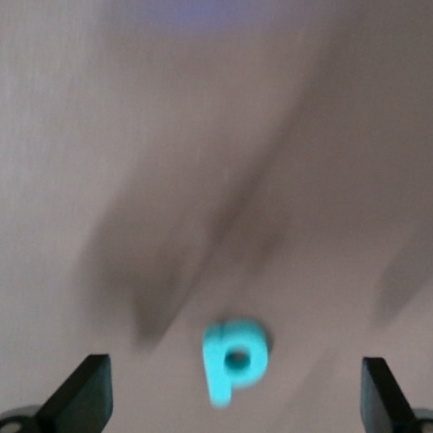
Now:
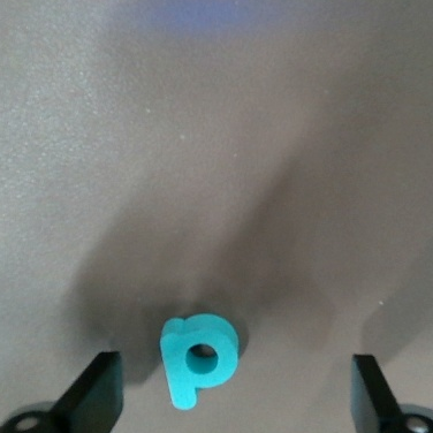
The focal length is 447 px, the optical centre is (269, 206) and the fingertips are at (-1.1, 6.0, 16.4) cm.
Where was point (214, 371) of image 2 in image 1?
[247, 372]
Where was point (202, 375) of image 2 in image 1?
[237, 376]
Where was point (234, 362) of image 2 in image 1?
[264, 362]
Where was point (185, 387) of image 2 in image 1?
[223, 387]
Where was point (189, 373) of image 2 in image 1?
[226, 375]
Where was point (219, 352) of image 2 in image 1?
[251, 357]
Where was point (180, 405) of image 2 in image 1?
[217, 404]
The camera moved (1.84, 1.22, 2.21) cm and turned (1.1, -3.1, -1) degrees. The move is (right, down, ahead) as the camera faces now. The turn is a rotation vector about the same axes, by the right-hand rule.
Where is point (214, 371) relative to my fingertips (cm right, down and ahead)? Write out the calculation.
Same point in image 1: (247, 372)
Lens distortion: small
Corrected for the turn = (247, 372) rotated by (-1.1, 3.1, 1) degrees = (268, 381)
Parallax in x = 268 - 214 = 54 px
Pixels from centre = 268 - 269 = -1 px
Depth = (focal length × move right - pixels from centre × move ahead) / parallax = (447 × 1.84 - (-1) × 2.21) / 54 = (822.48 - (-2.21)) / 54 = 824.69 / 54 = 15.3 cm
Right of the camera = (x - centre x) × depth / focal length = (214 - 269) × 15.3 / 447 = -1.9 cm
Down from the camera = (y - centre y) × depth / focal length = (371 - 206) × 15.3 / 447 = 5.6 cm
From the fingertips = (right, down, depth) - fingertips = (-1.9, 5.6, 15.3) - (-1.1, 6.0, 16.4) = (-0.8, -0.4, -1.1) cm
Would the fingertips close on that exact spot? yes
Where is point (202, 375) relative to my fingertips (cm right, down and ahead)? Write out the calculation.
Same point in image 1: (237, 376)
Lens distortion: small
Corrected for the turn = (237, 376) rotated by (-1.1, 3.1, 1) degrees = (258, 385)
Parallax in x = 258 - 202 = 56 px
Pixels from centre = 258 - 269 = -11 px
Depth = (focal length × move right - pixels from centre × move ahead) / parallax = (447 × 1.84 - (-11) × 2.21) / 56 = (822.48 - (-24.31)) / 56 = 846.79 / 56 = 15.1 cm
Right of the camera = (x - centre x) × depth / focal length = (202 - 269) × 15.1 / 447 = -2.3 cm
Down from the camera = (y - centre y) × depth / focal length = (375 - 206) × 15.1 / 447 = 5.7 cm
From the fingertips = (right, down, depth) - fingertips = (-2.3, 5.7, 15.1) - (-1.1, 6.0, 16.4) = (-1.2, -0.3, -1.3) cm
Would the fingertips close on that exact spot? yes
